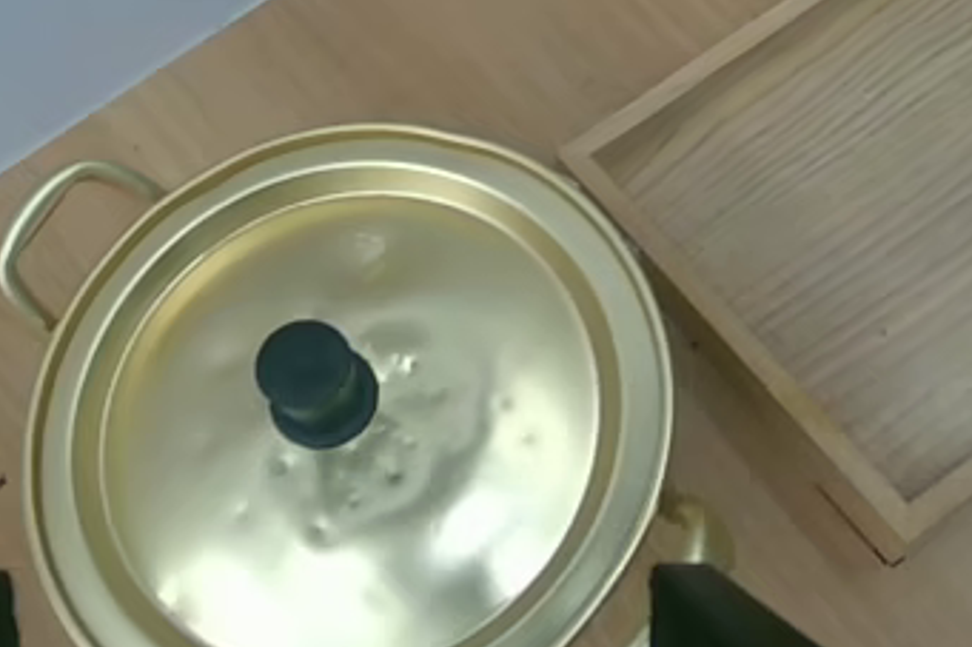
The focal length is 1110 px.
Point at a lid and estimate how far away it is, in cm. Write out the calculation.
Pixel: (431, 517)
Edges: (27, 440), (668, 440)
Size in pixels = 668 - 27 = 641 px
Physical size ≈ 16.7 cm
Distance from the camera = focal length · physical size / size in pixels = 1110 · 16.7 / 641 = 28.9 cm
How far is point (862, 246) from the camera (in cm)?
34.6
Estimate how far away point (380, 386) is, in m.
0.281
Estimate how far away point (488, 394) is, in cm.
27.8
